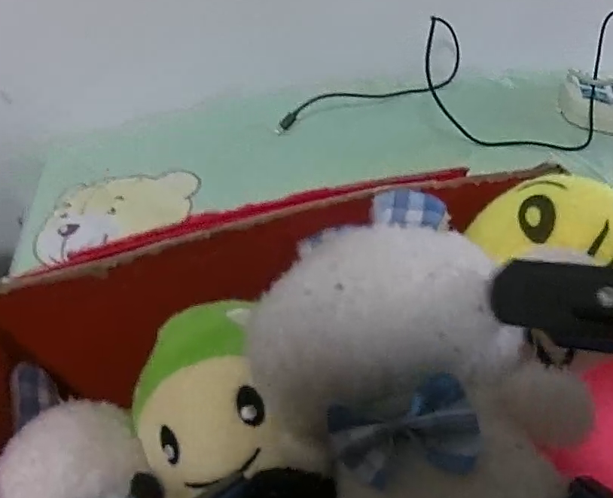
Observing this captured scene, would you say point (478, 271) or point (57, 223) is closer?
point (478, 271)

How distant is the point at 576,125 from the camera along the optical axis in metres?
0.575

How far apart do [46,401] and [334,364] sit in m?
0.167

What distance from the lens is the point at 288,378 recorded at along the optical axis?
14.9 centimetres

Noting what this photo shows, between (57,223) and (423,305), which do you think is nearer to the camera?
(423,305)

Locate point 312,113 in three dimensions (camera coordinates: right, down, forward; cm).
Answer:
(0.3, -14.7, 59.6)

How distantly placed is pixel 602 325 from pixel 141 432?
0.157 m

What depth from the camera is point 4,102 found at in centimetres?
53.8

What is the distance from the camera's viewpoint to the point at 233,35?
1.873 feet

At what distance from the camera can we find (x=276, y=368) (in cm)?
15.2

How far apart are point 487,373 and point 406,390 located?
0.077ft

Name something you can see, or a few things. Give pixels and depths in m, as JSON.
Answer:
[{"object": "green-capped plush", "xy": [196, 395], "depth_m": 0.180}, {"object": "small white plush", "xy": [60, 456], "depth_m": 0.175}, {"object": "red cardboard box", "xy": [22, 327], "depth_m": 0.236}, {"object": "white plush toy", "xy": [437, 449], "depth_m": 0.134}, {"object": "yellow tiger plush", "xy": [580, 221], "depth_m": 0.190}]

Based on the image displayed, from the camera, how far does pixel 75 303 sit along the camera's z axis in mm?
238

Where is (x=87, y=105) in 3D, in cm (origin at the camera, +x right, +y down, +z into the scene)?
(-24.5, -16.4, 57.3)

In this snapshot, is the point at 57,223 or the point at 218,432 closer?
the point at 218,432

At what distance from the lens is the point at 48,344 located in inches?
9.69

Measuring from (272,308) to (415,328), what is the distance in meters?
0.040

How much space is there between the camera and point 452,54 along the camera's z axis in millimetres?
636
